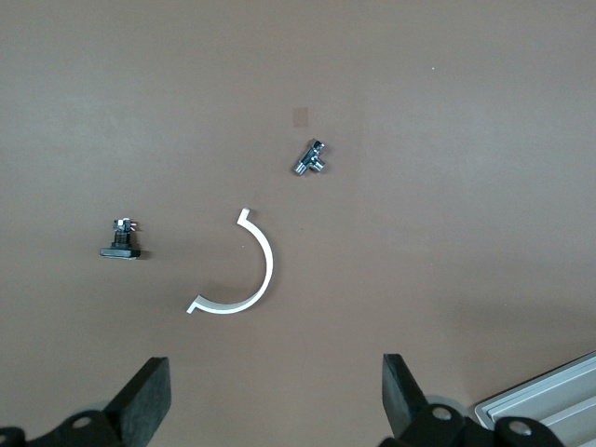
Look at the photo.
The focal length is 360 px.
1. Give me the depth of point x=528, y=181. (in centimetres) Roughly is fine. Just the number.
57
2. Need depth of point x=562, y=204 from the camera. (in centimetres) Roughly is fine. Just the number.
57
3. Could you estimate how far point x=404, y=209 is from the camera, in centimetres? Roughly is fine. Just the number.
58
